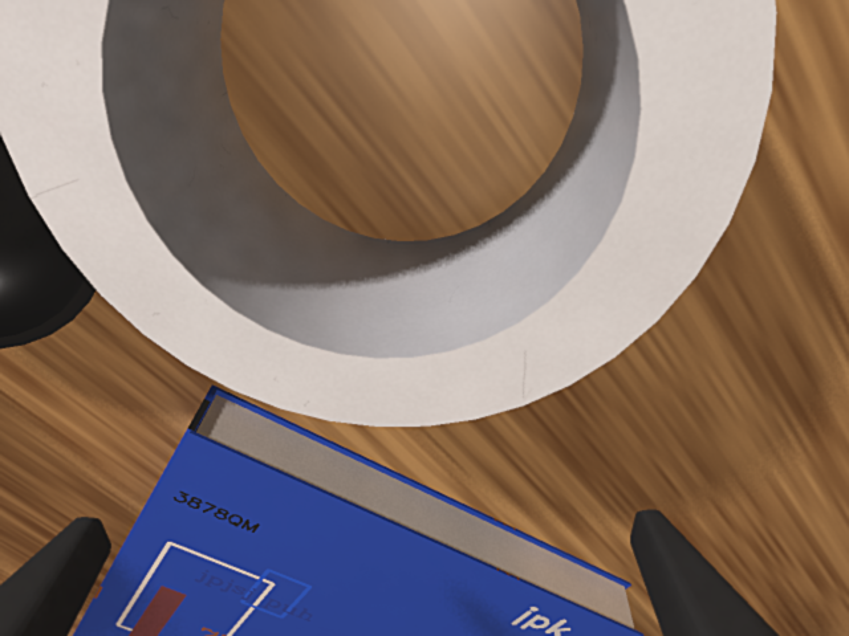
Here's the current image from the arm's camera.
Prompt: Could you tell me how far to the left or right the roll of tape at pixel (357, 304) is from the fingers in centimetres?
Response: left 0.4

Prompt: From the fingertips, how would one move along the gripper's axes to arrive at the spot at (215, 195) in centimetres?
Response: left 3.1; up 4.3; forward 4.4

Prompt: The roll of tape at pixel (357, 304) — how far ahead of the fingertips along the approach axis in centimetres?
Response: 3.8

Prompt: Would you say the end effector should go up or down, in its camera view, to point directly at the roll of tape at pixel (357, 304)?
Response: up

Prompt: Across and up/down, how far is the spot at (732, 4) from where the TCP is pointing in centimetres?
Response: right 4.7; up 7.7

